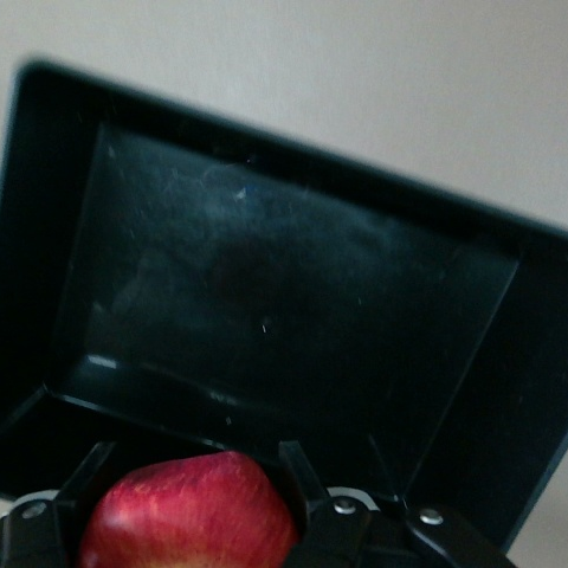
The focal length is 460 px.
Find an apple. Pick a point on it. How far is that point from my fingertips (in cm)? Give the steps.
Where the fingertips would meet: at (200, 462), depth ~ 16.4 cm
Apple: at (204, 511), depth ~ 12.2 cm
Ahead = object depth - fingertip depth = 12.2 - 16.4 = -4.2 cm
Right of the fingertips ~ 0.4 cm
Down from the fingertips ~ -0.3 cm
Straight-line distance = sqrt(ahead**2 + right**2 + down**2) = sqrt((-4.2)**2 + 0.4**2 + (-0.3)**2) = 4.2 cm
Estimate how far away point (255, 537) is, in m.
0.120
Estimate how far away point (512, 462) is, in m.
0.274
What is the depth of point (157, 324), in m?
0.342
